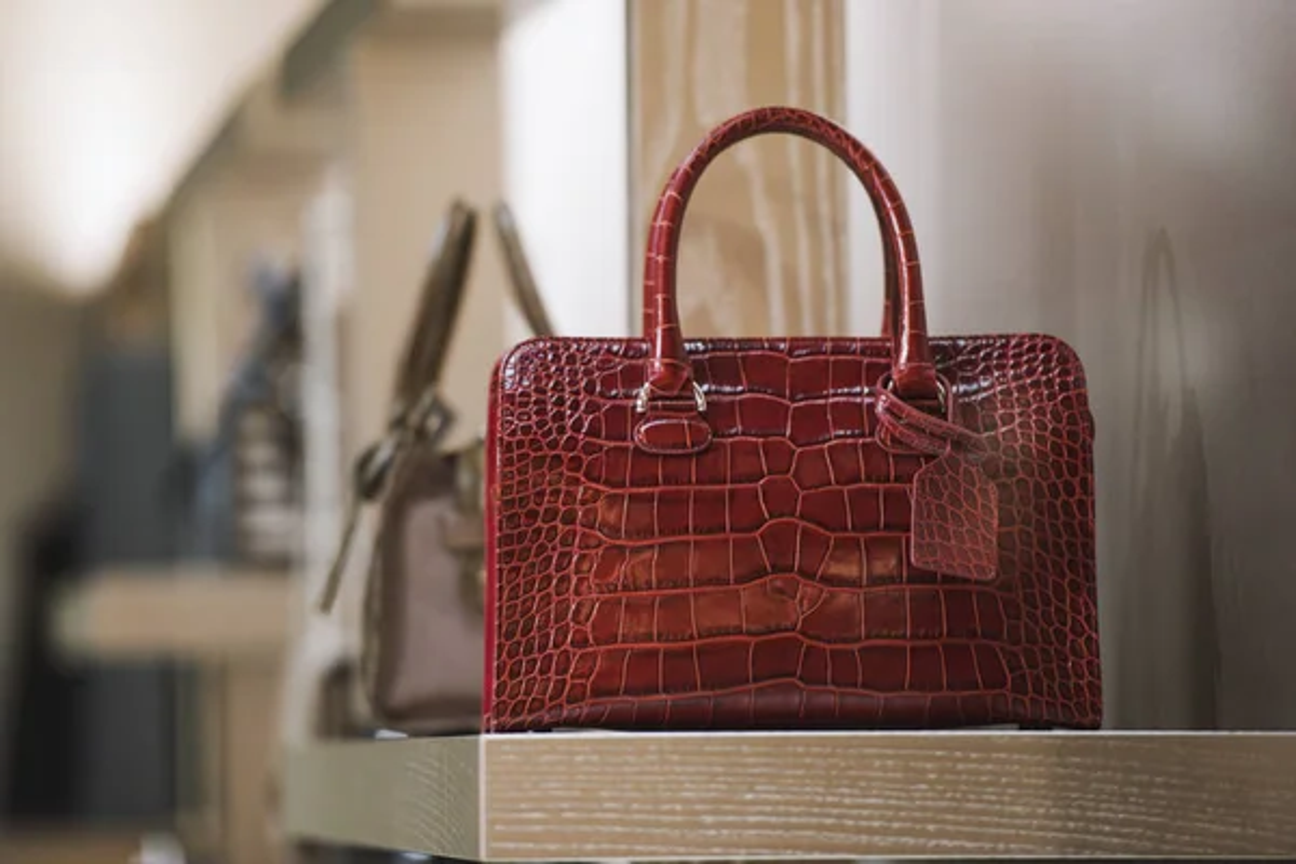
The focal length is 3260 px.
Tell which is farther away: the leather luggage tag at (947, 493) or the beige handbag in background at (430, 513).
the beige handbag in background
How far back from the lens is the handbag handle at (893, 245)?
roughly 1.67 m
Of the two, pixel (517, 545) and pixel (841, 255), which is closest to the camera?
pixel (517, 545)
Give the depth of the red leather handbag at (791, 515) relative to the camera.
roughly 1.63 m
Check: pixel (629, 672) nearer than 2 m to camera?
yep
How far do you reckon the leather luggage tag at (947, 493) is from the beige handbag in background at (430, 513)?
roughly 0.45 m
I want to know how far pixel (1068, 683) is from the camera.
roughly 1.66 m
